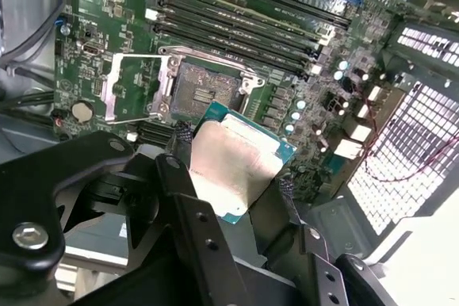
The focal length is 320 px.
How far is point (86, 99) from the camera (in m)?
0.312
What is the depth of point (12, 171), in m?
0.074
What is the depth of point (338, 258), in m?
0.115
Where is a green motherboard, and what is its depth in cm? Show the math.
Pixel: (143, 65)
Edge pixels: (55, 100), (358, 100)
Apparent size = 358 - 55 = 303 px
Actual size ≈ 29.8 cm
Depth = focal length * actual size / apparent size = 320 * 29.8 / 303 = 31.5 cm
